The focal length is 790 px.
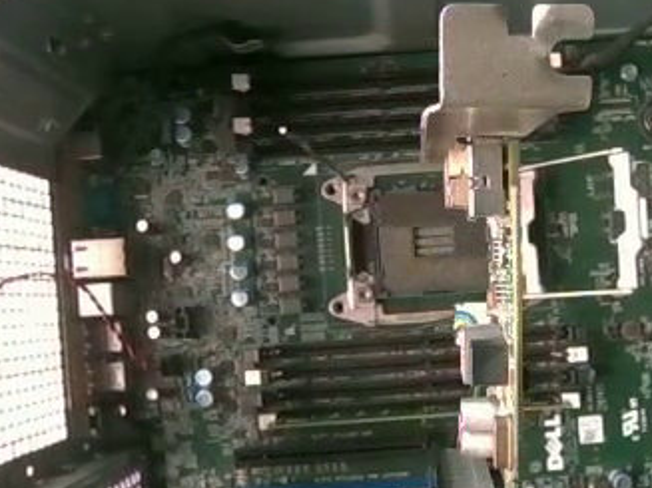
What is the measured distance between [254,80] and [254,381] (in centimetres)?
14.1

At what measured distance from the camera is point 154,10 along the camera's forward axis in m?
0.328

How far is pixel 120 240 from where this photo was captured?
0.362 m

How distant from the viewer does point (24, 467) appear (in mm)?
315

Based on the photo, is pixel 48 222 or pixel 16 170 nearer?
pixel 16 170

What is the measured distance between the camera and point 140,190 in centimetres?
39.3

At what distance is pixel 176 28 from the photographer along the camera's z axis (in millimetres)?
350

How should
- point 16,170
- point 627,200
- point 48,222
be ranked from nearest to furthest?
point 627,200 < point 16,170 < point 48,222

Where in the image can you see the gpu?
[503,375]

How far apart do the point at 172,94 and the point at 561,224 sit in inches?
7.72

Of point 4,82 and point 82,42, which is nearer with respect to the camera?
point 4,82

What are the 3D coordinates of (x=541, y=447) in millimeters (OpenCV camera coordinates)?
(102, 97, 359)

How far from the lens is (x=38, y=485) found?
30.8cm

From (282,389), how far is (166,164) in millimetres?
121

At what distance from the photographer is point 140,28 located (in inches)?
13.64

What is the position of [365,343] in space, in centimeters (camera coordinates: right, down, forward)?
(1.9, 4.7, 37.0)

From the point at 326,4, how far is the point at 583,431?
22.4 centimetres

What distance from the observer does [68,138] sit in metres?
0.370
